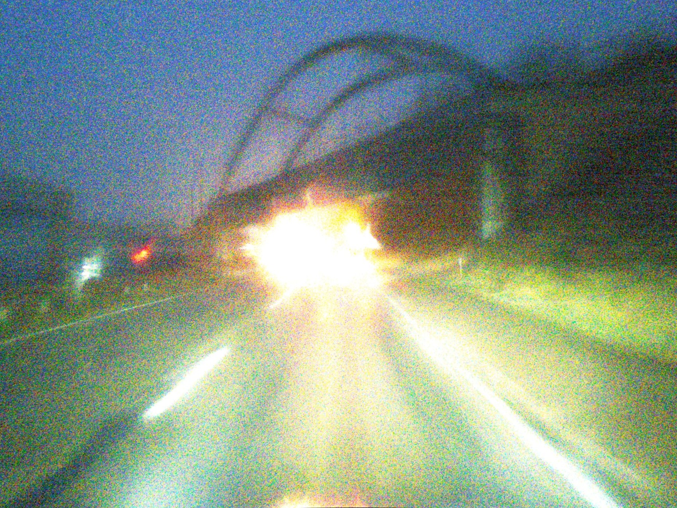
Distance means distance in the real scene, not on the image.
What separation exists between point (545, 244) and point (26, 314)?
13.0m

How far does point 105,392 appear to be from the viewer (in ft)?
24.7

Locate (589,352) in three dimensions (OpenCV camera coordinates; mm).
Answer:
(3392, 1262, 9170)

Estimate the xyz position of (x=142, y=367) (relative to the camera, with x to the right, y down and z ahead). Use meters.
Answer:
(-2.62, 1.45, 9.20)

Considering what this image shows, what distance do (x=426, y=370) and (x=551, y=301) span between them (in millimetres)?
8086

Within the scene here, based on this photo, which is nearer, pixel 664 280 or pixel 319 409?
pixel 319 409

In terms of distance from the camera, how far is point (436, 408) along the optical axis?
696 cm

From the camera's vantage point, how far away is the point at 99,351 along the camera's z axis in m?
10.6

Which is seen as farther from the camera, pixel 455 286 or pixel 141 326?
pixel 455 286

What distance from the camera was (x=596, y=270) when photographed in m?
14.1

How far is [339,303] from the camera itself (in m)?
25.5

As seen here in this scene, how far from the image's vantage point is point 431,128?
32.6 meters

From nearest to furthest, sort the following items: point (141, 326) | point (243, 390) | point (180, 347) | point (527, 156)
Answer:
point (243, 390) → point (180, 347) → point (141, 326) → point (527, 156)

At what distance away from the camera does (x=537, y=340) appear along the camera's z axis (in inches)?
421

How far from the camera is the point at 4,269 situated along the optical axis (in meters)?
55.7

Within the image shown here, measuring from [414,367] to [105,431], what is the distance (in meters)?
4.44

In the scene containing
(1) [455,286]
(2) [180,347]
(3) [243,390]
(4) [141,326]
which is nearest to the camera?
(3) [243,390]

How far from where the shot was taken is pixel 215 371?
29.1ft

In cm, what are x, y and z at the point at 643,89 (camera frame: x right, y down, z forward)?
(1097, -563, 2428)

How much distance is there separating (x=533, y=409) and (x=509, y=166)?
23.0 metres

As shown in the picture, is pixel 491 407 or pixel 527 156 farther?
pixel 527 156

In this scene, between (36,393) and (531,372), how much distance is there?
18.1 ft

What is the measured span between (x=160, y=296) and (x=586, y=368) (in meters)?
16.4
